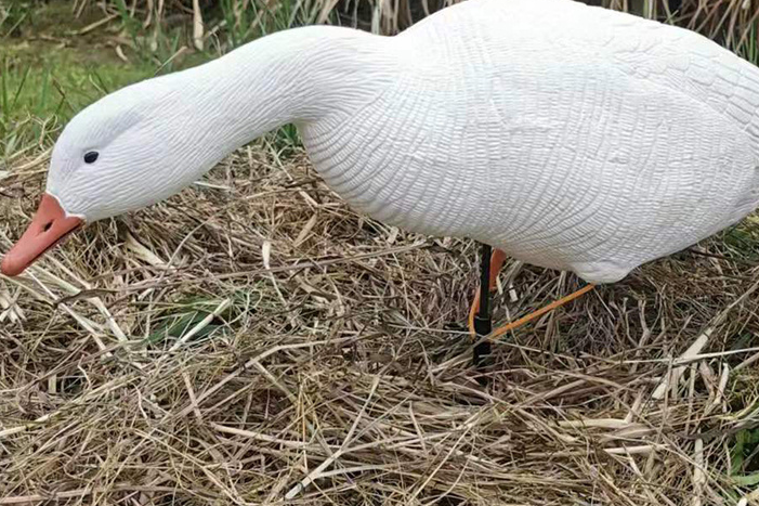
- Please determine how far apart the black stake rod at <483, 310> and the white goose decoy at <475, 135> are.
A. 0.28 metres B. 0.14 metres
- A. 0.28 metres
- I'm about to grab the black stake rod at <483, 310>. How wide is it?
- 0.01 metres
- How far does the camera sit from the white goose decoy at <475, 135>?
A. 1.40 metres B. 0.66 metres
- A. 1.40 metres
